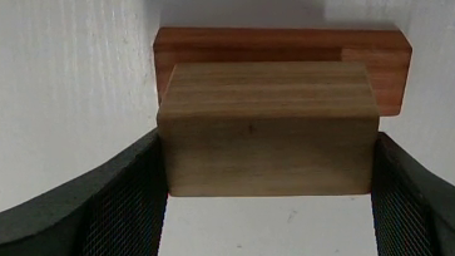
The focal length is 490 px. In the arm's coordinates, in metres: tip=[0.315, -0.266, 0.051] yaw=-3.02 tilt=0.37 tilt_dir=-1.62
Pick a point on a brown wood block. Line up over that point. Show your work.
Brown wood block: at (246, 128)
Spot straight below the gripper: (270, 139)
Offset right in the picture ≈ -0.006 m
Offset up in the picture ≈ 0.014 m
Picture right, in the arm's axes = (cos(yaw), sin(yaw)) = (cos(-3.02), sin(-3.02)) = (-0.993, -0.121)
Picture up, in the arm's axes = (-sin(yaw), cos(yaw)) = (0.121, -0.993)
Move = offset right × picture right + offset up × picture up = -0.006 × (-0.993, -0.121) + 0.014 × (0.121, -0.993) = (0.008, -0.013) m
Target = tip + move = (0.315, -0.266) + (0.008, -0.013) = (0.323, -0.279) m
Distance to move = √(0.008² + (-0.013)²) = 0.015 m
Lined up before moving (within 0.02 m)? 0.015 < 0.02, so yes
